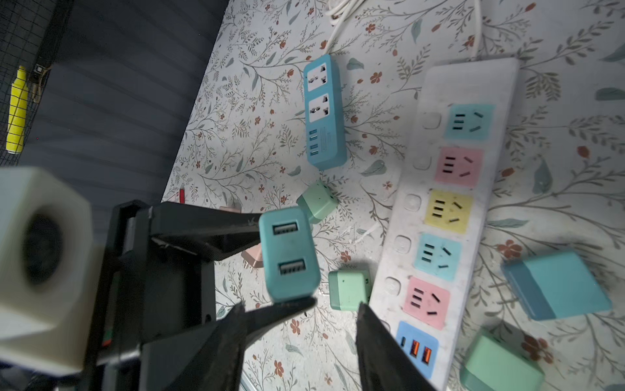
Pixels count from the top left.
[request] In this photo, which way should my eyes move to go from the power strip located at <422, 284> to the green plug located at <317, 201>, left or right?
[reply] left
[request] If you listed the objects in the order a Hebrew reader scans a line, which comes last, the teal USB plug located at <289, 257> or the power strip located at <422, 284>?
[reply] the teal USB plug
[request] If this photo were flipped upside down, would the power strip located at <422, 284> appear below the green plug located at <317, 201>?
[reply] no
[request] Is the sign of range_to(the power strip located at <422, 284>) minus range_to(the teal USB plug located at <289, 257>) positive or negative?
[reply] positive
